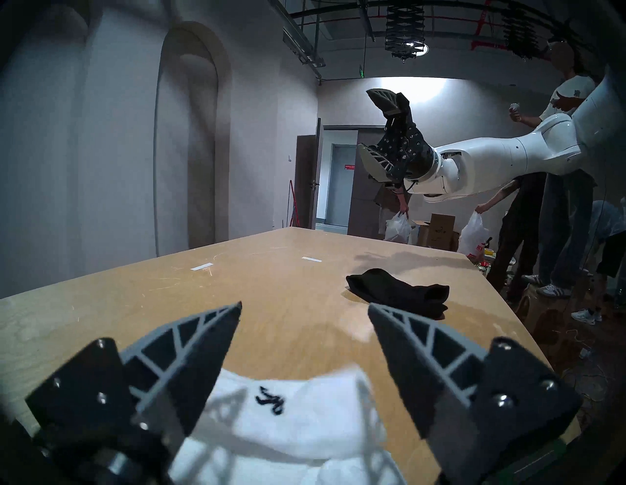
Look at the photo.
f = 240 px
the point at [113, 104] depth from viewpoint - 1.2 m
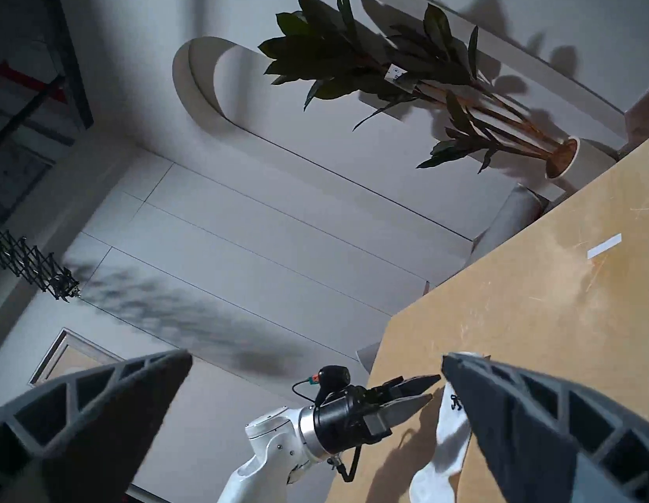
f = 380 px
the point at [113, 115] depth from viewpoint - 2.6 m
